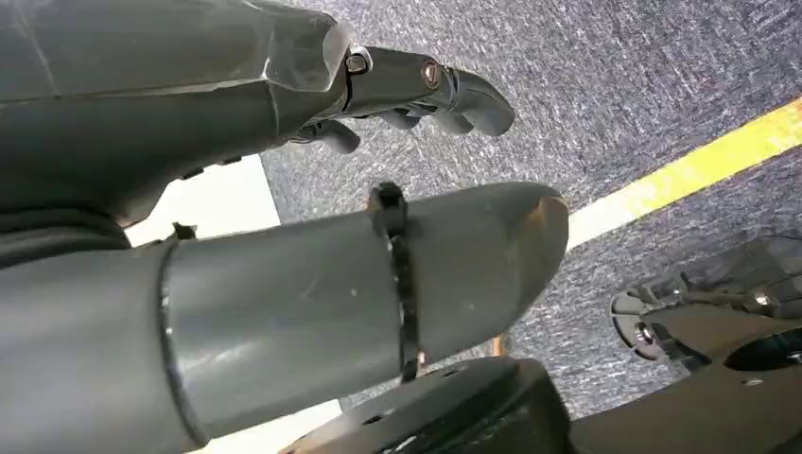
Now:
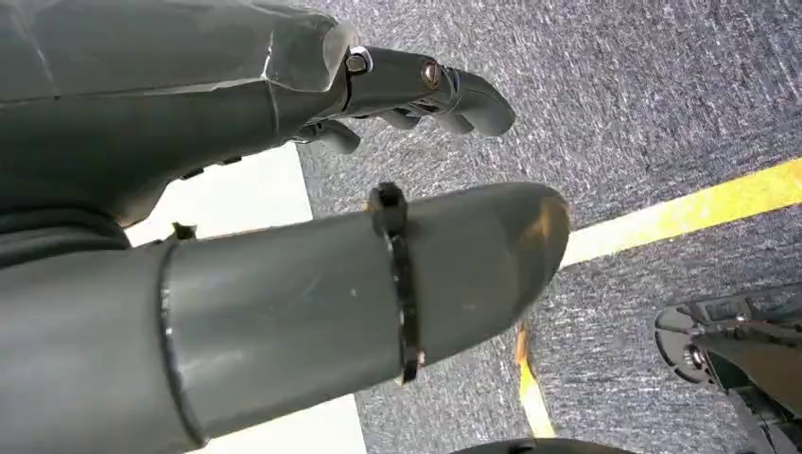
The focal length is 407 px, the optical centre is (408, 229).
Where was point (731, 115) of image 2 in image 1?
[645, 116]
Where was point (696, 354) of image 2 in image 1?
[646, 330]
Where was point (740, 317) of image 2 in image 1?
[676, 290]
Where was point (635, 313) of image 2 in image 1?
[593, 303]
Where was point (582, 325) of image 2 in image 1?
[549, 322]
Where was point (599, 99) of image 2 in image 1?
[536, 114]
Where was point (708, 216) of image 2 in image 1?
[641, 205]
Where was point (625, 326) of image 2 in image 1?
[587, 317]
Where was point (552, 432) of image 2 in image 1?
hidden
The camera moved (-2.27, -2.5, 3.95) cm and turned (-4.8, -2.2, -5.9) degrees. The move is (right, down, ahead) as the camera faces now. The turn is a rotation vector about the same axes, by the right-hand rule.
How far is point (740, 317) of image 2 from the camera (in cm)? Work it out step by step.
In image 1: (676, 290)
Lens distortion: small
Without the rotation = (676, 290) rotated by (4.8, 2.2, 5.9) degrees = (689, 285)
Parallax in x = 689 - 740 = -51 px
Pixels from centre = 689 - 408 = 281 px
Depth = (focal length * move right - pixels from centre * move ahead) / parallax = (407 * (-2.27) - 281 * 3.95) / (-51) = (-923.89 - 1109.95) / (-51) = -2033.84 / (-51) = 39.9 cm
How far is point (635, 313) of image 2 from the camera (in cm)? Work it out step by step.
In image 1: (593, 303)
Lens distortion: small
Without the rotation = (593, 303) rotated by (4.8, 2.2, 5.9) degrees = (603, 289)
Parallax in x = 603 - 635 = -32 px
Pixels from centre = 603 - 408 = 195 px
Depth = (focal length * move right - pixels from centre * move ahead) / parallax = (407 * (-2.27) - 195 * 3.95) / (-32) = (-923.89 - 770.25) / (-32) = -1694.14 / (-32) = 52.9 cm
